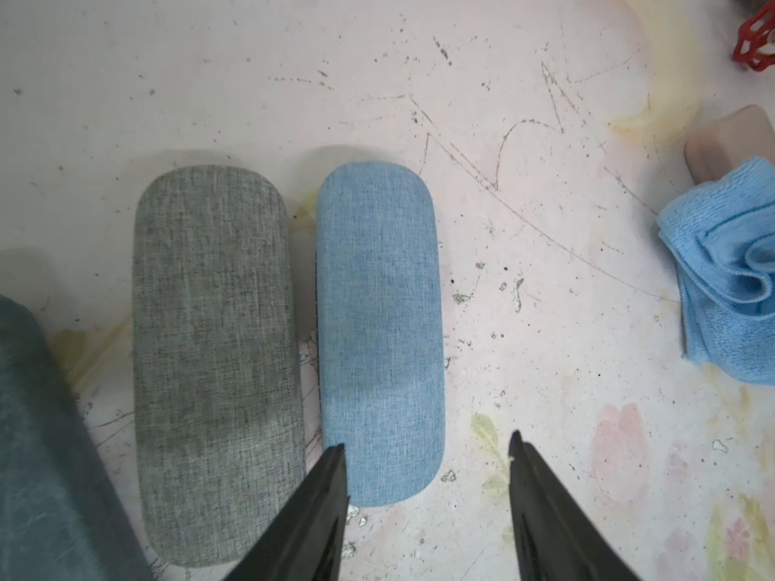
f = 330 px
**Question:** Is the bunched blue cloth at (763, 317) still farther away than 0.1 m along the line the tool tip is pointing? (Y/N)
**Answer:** Y

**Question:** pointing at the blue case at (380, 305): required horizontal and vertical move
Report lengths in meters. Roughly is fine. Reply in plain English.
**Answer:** Lining the jaws up with the blue case at (380, 305) requires a translation of 0.02 m left and 0.01 m up.

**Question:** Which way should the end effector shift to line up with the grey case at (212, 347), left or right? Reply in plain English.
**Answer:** With respect to the fingers, the grey case at (212, 347) is located on the left.

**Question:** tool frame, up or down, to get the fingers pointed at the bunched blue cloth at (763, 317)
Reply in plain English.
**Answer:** To aim directly at the bunched blue cloth at (763, 317), the end effector must shift, in its own frame, down.

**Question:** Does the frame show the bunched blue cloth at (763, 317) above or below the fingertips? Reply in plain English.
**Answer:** The bunched blue cloth at (763, 317) appears above the fingertips in the frame.

